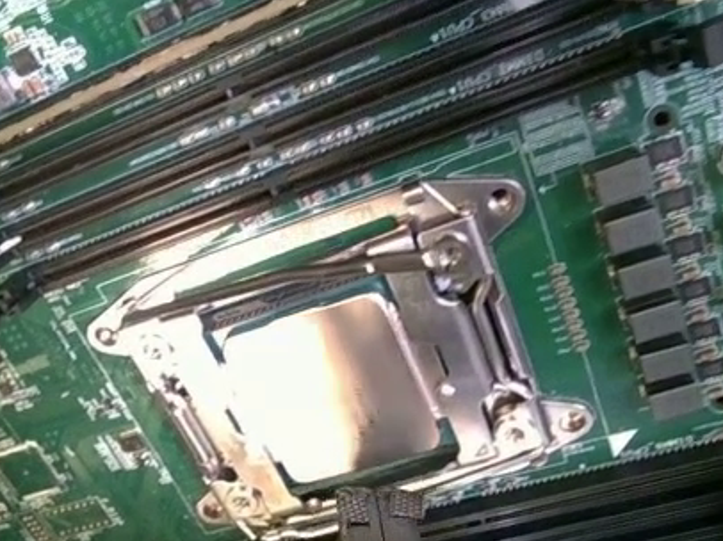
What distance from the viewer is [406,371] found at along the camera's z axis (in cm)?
15.2

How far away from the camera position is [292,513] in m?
0.178

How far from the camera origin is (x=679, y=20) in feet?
0.418

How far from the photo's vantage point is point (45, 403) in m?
0.174

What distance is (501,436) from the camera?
0.520 feet

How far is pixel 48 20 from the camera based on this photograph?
0.135 meters

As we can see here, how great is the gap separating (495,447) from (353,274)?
53 mm

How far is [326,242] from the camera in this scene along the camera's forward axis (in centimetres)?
14.8

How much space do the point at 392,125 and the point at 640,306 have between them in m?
0.063

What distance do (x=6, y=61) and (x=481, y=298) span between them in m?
0.108

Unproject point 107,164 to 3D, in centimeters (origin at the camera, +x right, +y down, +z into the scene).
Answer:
(-5.3, -2.2, 14.4)

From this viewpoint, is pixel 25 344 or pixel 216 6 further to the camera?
pixel 25 344

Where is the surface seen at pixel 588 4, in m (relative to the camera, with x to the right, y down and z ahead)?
(0.039, -0.046, 0.126)

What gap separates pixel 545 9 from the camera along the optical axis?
0.417 ft

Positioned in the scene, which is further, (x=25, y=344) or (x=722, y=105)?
(x=25, y=344)

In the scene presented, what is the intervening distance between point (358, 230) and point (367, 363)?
29 mm

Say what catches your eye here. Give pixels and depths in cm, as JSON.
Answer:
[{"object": "cpu", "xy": [330, 388], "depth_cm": 15.6}, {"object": "metal-framed socket", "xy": [465, 303], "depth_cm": 14.8}]
